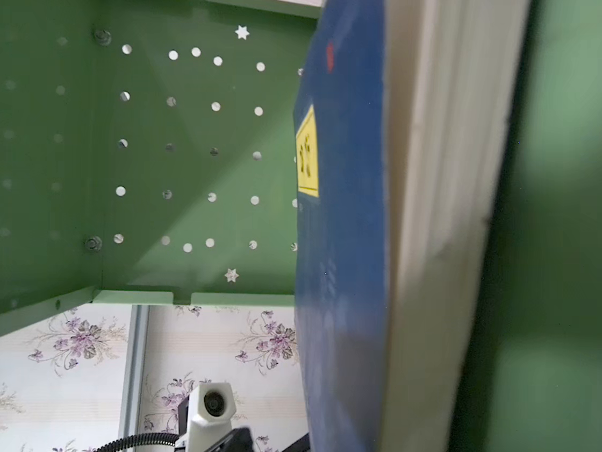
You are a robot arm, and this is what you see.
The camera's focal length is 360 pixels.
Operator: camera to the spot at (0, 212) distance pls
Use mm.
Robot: 172
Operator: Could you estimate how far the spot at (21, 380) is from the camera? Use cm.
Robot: 69.5
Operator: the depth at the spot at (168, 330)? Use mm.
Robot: 747
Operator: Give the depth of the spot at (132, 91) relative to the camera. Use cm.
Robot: 25.5
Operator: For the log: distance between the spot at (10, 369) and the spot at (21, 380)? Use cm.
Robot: 2.9
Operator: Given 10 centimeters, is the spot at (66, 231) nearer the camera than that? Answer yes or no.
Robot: No
